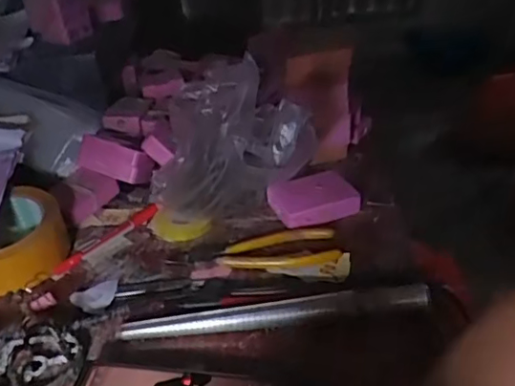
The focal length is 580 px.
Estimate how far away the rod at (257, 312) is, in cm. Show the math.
Edges: (116, 334), (430, 293)
Real span ≈ 25.0 cm
Span in pixels = √((430 − 116)² + (334 − 293)²) = 317 px
Distance = focal length × real span / span in pixels = 580 × 25.0 / 317 = 45.7 cm
